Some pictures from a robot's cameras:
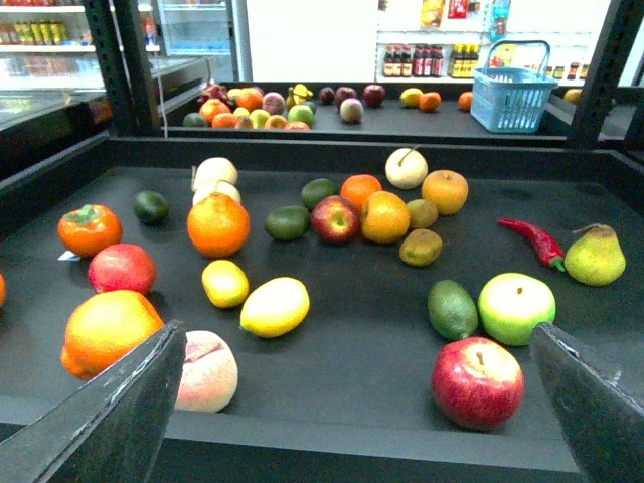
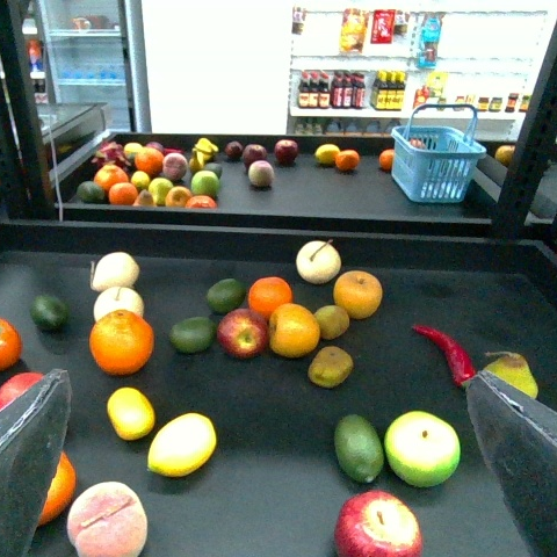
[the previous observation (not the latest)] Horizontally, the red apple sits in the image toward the right.
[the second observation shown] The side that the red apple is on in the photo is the right.
